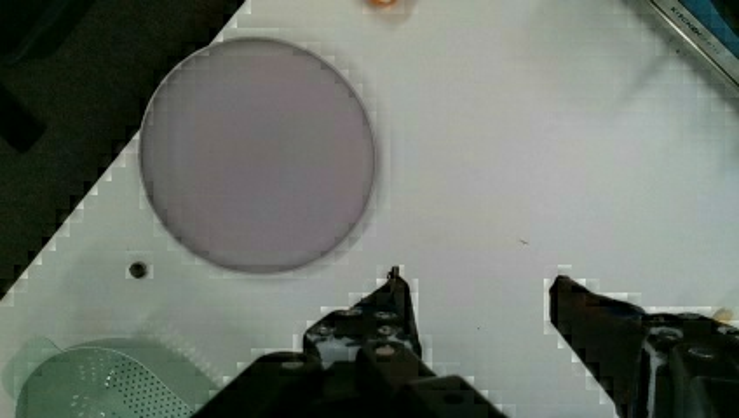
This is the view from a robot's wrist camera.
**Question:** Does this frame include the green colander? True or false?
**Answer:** True.

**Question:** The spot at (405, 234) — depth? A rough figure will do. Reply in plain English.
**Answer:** Approximately 50 cm.

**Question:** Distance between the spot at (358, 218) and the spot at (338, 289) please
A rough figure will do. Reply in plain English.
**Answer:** roughly 7 cm

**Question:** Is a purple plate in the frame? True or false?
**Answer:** True.

